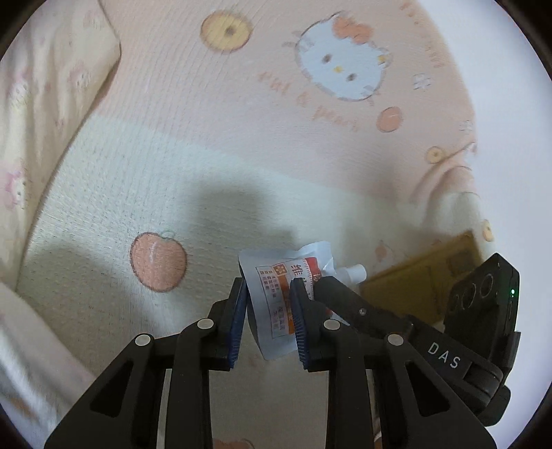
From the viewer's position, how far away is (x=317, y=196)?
0.32 meters

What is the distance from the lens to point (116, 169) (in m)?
0.16

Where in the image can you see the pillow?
(41, 86)

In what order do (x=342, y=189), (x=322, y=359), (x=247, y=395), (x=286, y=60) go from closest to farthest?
(x=322, y=359), (x=247, y=395), (x=286, y=60), (x=342, y=189)

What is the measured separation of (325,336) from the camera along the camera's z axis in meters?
0.07

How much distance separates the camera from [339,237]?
306 millimetres

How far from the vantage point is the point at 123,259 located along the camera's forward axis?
5.69 inches

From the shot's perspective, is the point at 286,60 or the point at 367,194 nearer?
the point at 286,60

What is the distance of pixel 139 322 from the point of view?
0.438 feet

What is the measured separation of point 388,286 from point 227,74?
0.36 meters

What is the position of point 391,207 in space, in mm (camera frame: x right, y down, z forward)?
(281, -53, 453)

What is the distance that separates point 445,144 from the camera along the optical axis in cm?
40.6

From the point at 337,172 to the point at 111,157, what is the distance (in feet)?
1.16

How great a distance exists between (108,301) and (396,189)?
1.910ft

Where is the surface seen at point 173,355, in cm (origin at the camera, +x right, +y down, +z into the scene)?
(-3.7, 4.6, 6.2)

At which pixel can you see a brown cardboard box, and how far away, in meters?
[424, 273], 0.214 meters

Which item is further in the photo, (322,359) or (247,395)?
(247,395)

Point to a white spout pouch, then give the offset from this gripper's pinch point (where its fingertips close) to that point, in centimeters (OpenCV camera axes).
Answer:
(273, 294), offset (-0.1, 0.3, -1.1)

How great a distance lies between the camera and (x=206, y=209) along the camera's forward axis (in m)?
0.21

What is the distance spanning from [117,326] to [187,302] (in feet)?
0.22
